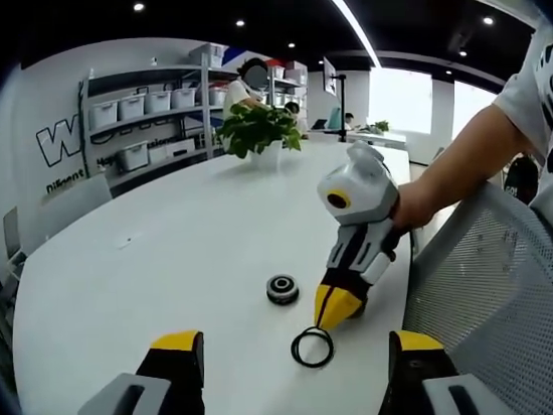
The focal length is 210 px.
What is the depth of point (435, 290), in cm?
26.2
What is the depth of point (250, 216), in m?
0.50
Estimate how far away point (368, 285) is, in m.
0.21
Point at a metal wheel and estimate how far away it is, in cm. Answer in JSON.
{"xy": [282, 288], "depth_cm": 26.7}
